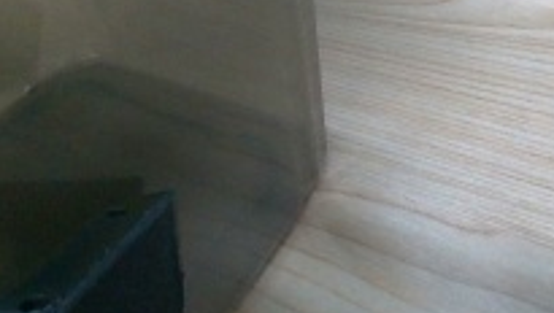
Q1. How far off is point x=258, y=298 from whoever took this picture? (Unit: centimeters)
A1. 15.1

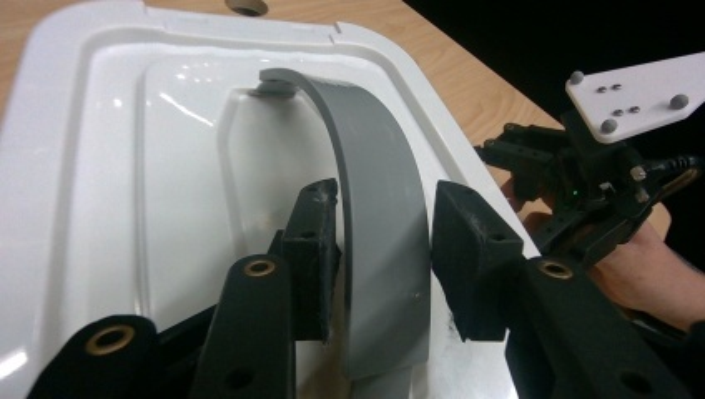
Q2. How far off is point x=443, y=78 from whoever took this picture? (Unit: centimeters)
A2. 45.6

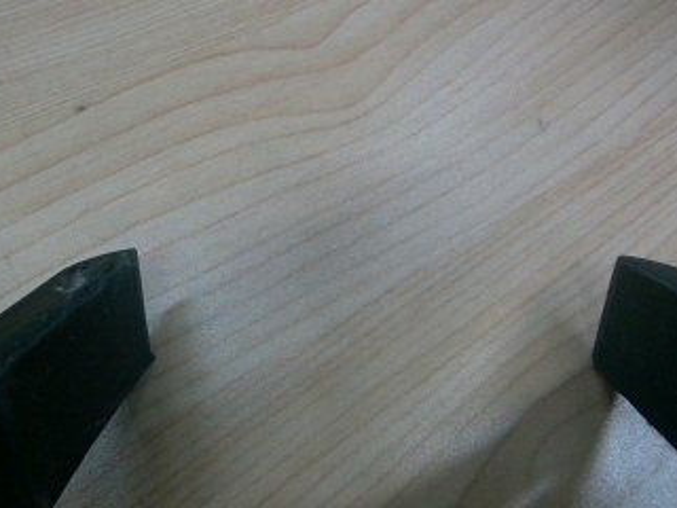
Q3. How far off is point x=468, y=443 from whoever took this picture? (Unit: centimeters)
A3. 8.9

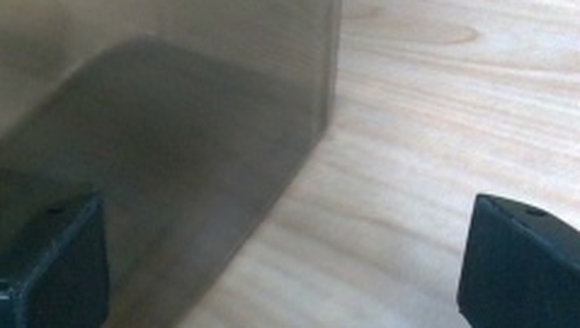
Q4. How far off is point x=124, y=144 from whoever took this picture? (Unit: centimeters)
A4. 9.1

